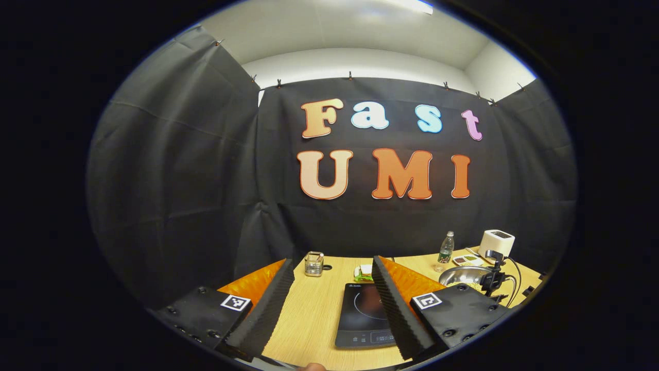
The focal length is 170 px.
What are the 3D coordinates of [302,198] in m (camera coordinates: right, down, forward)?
(-0.156, 0.075, 0.950)

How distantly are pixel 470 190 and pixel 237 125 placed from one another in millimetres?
1458

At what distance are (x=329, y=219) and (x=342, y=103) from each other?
80.8 cm

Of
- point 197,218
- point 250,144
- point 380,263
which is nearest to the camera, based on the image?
point 380,263

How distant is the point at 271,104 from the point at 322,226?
0.99m

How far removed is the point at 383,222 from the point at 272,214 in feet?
2.14

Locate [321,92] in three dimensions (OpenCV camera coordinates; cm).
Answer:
(-5.2, -72.4, 94.1)

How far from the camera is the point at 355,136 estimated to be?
89.0 centimetres

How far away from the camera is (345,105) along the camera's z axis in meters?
0.90

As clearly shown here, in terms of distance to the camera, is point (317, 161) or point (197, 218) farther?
point (317, 161)

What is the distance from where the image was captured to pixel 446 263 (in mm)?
555

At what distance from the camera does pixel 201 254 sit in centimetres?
46.4

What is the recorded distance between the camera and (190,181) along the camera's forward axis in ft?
1.55

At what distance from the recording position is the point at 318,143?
931 millimetres

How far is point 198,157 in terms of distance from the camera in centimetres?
51.4

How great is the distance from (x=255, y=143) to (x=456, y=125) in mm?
1331

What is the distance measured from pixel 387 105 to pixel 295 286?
116.5cm

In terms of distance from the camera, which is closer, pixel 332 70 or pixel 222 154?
pixel 222 154

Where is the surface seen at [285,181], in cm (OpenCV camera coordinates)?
(-26.4, -4.2, 97.0)

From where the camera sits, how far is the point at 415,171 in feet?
2.68

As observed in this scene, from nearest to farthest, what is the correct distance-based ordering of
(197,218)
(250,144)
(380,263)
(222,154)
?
(380,263) → (197,218) → (222,154) → (250,144)

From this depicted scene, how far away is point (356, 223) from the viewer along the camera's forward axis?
0.88m

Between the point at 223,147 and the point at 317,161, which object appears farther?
the point at 317,161
